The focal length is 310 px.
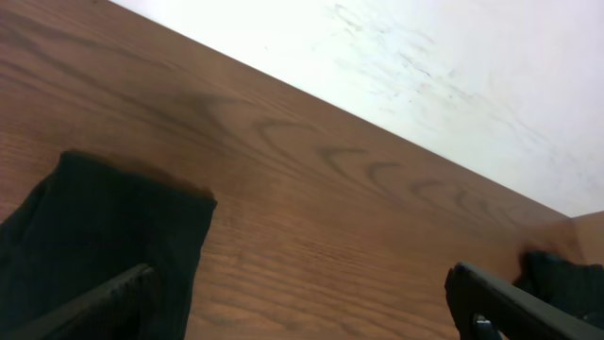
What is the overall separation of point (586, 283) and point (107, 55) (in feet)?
3.087

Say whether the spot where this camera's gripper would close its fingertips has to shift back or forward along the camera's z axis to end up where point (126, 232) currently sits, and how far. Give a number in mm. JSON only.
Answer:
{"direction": "forward", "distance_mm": 184}

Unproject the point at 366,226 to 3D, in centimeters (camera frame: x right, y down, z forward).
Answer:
(9.4, 8.5, 46.8)

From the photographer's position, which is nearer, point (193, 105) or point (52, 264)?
point (52, 264)

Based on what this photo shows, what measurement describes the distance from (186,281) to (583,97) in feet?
2.078

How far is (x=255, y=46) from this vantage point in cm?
43.5

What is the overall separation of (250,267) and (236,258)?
2.0 centimetres

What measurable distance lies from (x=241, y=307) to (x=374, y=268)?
0.205m

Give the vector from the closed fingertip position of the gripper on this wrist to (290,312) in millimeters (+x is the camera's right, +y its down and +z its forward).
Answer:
(-16, 131, 260)

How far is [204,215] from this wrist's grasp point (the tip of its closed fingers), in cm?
25.4

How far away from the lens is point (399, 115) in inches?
21.52

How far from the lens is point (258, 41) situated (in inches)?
16.79

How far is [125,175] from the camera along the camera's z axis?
0.292 metres

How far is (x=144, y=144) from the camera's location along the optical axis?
1.118 ft

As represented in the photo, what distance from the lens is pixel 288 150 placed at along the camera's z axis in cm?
44.5

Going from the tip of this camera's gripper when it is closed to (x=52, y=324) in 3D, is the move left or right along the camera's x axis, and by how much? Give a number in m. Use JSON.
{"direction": "left", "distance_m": 0.047}

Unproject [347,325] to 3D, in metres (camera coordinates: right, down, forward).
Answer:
(0.055, 0.196, 0.388)

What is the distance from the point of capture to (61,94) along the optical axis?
315 mm

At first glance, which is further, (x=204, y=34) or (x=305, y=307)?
(x=204, y=34)

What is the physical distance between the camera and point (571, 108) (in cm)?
50.7

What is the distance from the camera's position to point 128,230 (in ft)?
0.919

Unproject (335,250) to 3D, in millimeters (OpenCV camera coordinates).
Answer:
(42, 110, 421)

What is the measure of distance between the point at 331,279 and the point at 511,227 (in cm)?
53.0

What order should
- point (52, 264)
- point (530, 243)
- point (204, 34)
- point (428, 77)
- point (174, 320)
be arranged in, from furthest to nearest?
point (530, 243)
point (428, 77)
point (204, 34)
point (174, 320)
point (52, 264)

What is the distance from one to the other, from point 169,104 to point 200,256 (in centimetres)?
18.7

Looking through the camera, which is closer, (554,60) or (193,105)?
(193,105)

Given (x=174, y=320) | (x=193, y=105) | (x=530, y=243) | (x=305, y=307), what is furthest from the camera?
(x=530, y=243)
